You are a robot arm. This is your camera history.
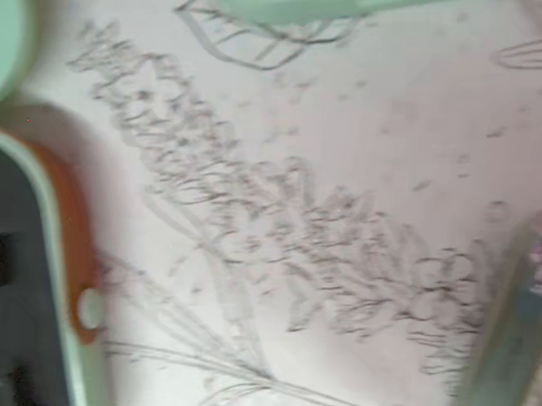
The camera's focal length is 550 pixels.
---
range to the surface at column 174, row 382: 175 millimeters
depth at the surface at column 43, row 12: 188 millimeters
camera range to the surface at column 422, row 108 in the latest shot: 169 millimeters
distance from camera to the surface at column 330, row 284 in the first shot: 170 millimeters
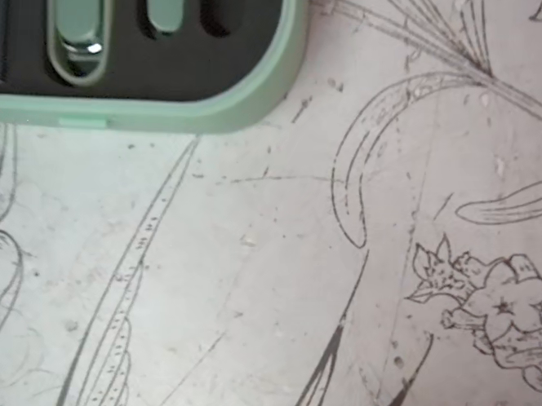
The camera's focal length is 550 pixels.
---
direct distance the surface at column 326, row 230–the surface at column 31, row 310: 86 millimeters
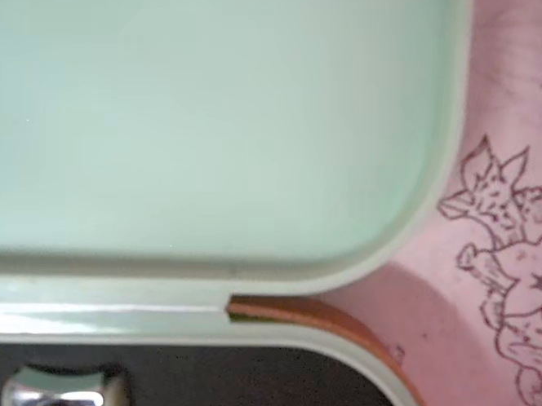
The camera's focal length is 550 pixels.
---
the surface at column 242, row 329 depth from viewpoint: 81 millimeters
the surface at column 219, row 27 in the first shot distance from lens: 179 millimeters
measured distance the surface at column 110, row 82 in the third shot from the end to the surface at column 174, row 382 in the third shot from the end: 91 millimeters
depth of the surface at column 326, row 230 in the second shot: 143 millimeters
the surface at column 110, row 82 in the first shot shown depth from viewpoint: 183 millimeters
